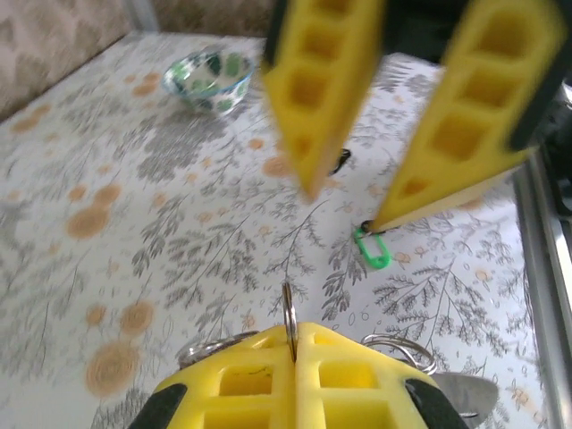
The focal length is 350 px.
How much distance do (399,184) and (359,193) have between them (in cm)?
29.2

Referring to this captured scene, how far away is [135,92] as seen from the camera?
1.831 ft

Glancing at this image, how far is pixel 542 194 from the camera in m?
0.36

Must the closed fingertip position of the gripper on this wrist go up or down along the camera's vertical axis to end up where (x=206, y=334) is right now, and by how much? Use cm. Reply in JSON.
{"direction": "down", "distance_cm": 6.3}

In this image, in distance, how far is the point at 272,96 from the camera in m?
0.09

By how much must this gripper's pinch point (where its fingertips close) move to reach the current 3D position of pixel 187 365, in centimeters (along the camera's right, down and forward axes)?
(-8.0, 8.1, 17.3)

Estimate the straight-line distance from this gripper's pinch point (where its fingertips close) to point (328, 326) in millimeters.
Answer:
195

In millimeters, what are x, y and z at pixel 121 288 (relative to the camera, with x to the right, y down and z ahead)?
(-153, 67, 317)

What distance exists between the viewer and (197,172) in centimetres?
41.7

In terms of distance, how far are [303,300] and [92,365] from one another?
0.574 ft

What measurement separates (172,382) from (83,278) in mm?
314

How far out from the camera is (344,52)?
0.286 feet

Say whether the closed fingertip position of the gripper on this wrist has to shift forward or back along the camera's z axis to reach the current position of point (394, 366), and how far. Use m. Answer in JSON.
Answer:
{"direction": "back", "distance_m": 0.025}

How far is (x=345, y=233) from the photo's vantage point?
340 millimetres

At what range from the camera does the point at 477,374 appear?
248mm

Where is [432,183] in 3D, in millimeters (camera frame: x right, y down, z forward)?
(35, -8, 84)

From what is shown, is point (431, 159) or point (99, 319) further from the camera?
point (99, 319)

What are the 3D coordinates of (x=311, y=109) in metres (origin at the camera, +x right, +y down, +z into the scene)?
(0.006, -0.028, 0.092)

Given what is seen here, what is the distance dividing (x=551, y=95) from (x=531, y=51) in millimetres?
11

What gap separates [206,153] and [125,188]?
0.341 ft

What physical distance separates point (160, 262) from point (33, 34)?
50.3 cm

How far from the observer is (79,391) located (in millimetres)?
259

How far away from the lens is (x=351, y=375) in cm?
7.3

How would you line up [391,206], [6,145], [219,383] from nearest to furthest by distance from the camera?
1. [219,383]
2. [391,206]
3. [6,145]

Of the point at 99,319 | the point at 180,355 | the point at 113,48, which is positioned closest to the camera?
the point at 180,355
